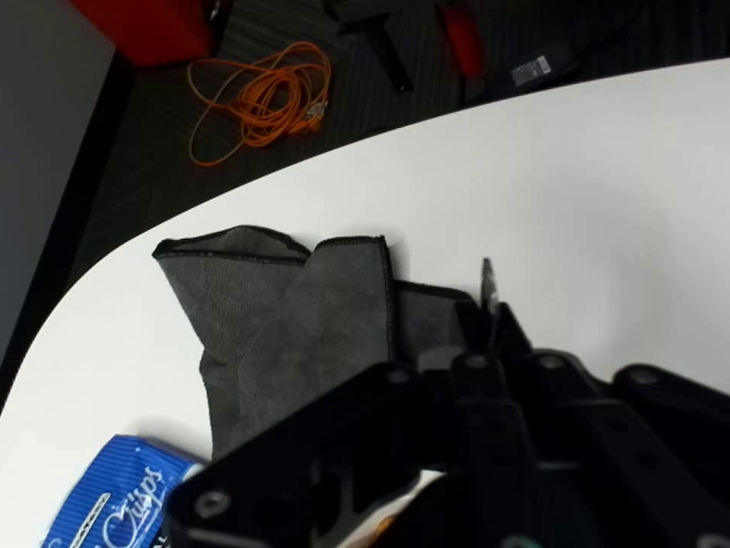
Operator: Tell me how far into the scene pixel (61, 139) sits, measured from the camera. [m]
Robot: 1.63 metres
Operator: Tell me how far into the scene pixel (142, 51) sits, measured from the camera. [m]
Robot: 1.79 metres
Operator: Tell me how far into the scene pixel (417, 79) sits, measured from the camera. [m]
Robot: 1.40 metres
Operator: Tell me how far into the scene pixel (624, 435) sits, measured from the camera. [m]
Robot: 0.09 metres
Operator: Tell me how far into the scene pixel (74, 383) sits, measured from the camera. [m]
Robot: 0.44 metres
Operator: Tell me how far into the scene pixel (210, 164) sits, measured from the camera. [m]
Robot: 1.58 metres
